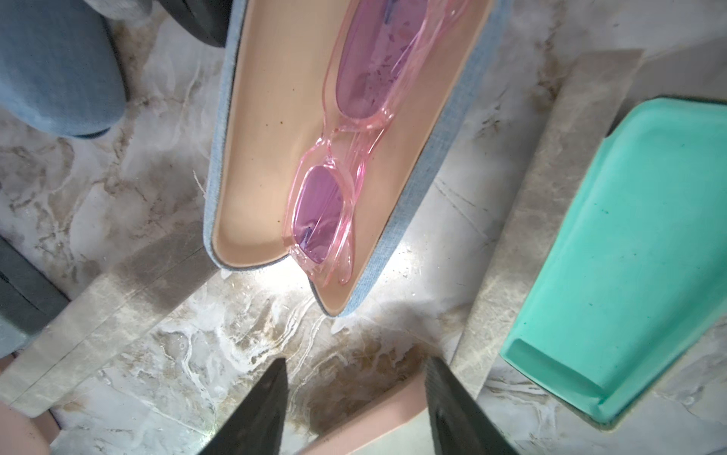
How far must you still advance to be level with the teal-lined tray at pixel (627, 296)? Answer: 1.9 inches
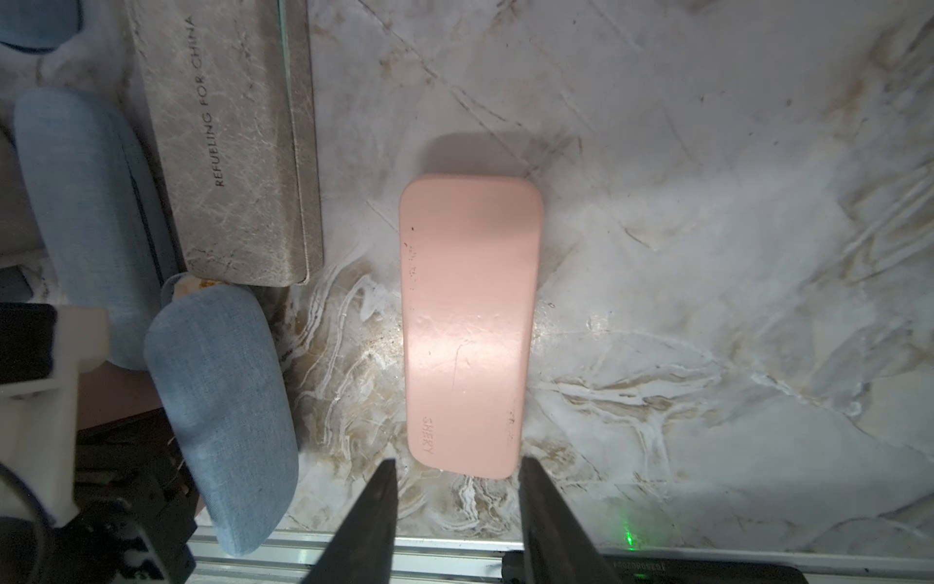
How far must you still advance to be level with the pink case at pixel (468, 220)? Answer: 3.4 inches
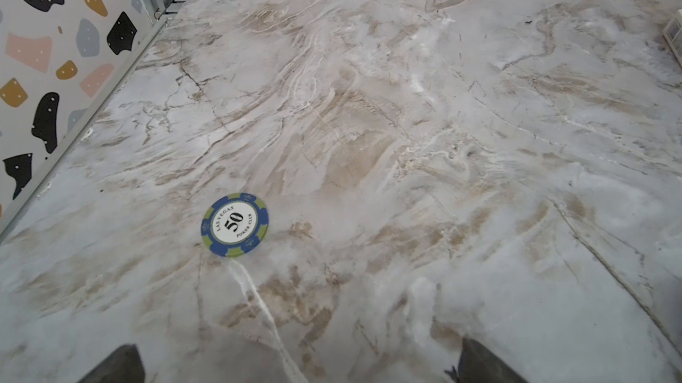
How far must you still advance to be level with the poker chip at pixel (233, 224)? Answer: 3.6 inches
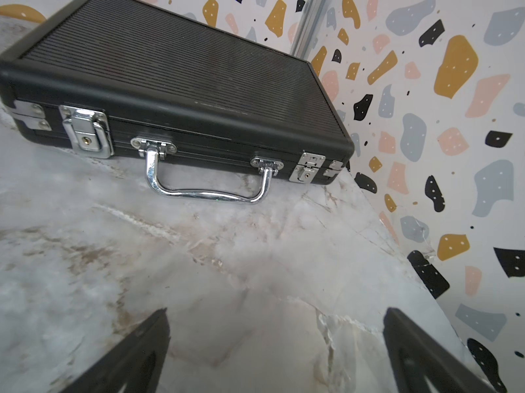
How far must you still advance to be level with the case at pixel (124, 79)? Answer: 5.2 inches
